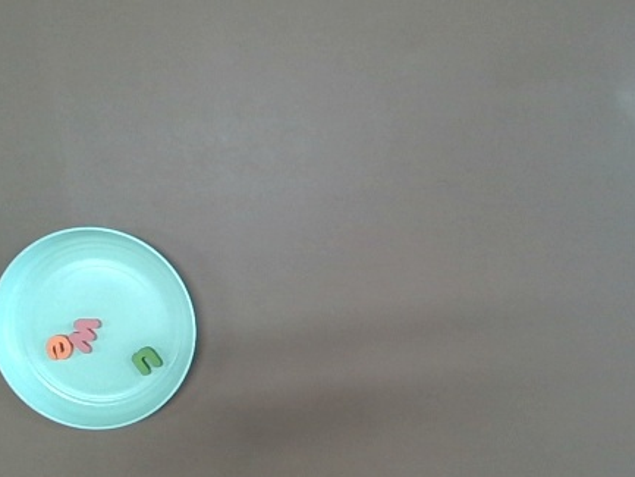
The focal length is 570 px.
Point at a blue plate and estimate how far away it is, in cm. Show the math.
Pixel: (88, 374)
Endpoints: (93, 228), (93, 429)
Size in the image = 429 - 228 = 201 px
Physical size: about 19.7 cm
Distance = focal length * physical size / size in the image = 570 * 19.7 / 201 = 55.9 cm
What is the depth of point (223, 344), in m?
0.573
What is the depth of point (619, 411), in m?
0.583
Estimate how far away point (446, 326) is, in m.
0.572
